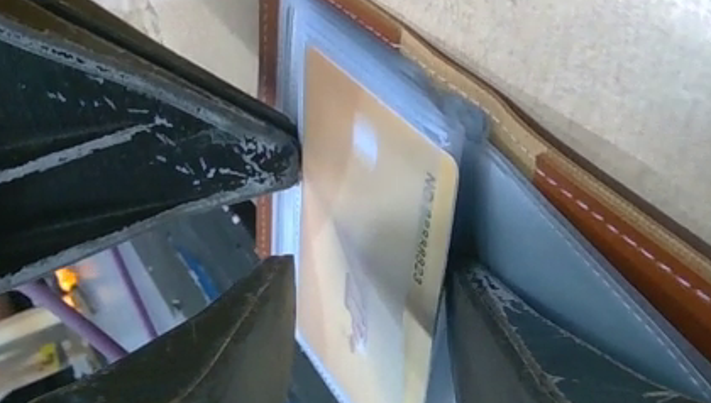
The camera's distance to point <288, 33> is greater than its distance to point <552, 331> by 70 mm.
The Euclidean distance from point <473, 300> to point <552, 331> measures 19 mm.
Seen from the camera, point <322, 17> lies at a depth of 154 mm.
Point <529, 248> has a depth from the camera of 122 mm.
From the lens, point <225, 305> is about 111 mm away.
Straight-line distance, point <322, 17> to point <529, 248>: 67 mm.
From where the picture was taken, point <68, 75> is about 149 mm away.
